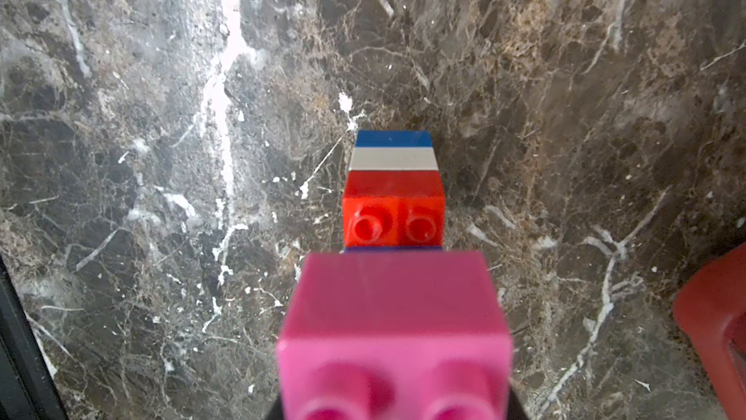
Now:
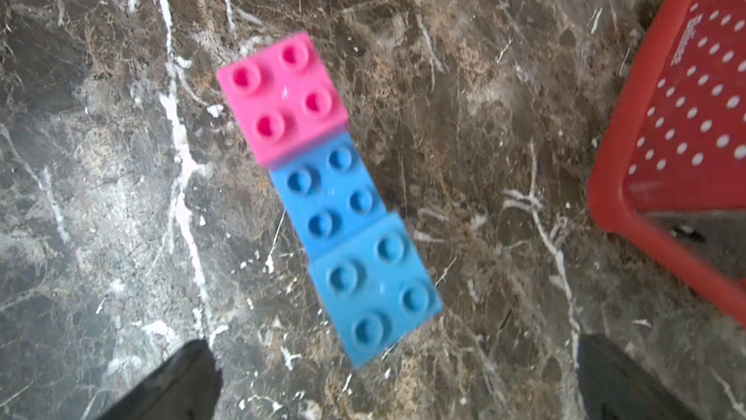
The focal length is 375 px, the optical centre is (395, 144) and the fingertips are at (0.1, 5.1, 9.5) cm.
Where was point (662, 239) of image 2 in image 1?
[731, 371]
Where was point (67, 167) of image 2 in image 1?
out of view
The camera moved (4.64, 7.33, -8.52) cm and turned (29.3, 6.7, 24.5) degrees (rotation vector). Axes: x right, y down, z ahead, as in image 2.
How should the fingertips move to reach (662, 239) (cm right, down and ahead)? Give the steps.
Match in image 1: (731, 371)
Lens distortion: small
With the camera's turn undone = (731, 371) rotated by (-29.3, -6.7, -24.5) degrees = (903, 451)
Parallax in x = 903 - 662 = 241 px
Pixels from centre = 903 - 395 = 508 px
Depth = (focal length × move right - pixels from centre × move ahead) / parallax = (375 × 4.64 - 508 × (-8.52)) / 241 = (1740 - (-4328.16)) / 241 = 6068.16 / 241 = 25.2 cm
Right of the camera ≈ 18.0 cm
Down from the camera ≈ 6.0 cm
From the fingertips = (right, down, depth) - fingertips = (18.0, 6.0, 25.2) - (0.1, 5.1, 9.5) = (17.9, 0.9, 15.7) cm
If I closed now, would that point be between the fingertips? no
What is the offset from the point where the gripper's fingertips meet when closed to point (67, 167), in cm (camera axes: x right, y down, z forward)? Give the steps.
Match in image 1: out of view, so can't triangulate
Depth ≈ 24.2 cm
Right of the camera = (x - centre x) × depth / focal length = (67 - 395) × 24.2 / 375 = -21.2 cm
Down from the camera = (y - centre y) × depth / focal length = (167 - 144) × 24.2 / 375 = 1.5 cm
From the fingertips = (right, down, depth) - fingertips = (-21.2, 1.5, 24.2) - (0.1, 5.1, 9.5) = (-21.3, -3.6, 14.7) cm
If I closed now, would that point be between the fingertips? no
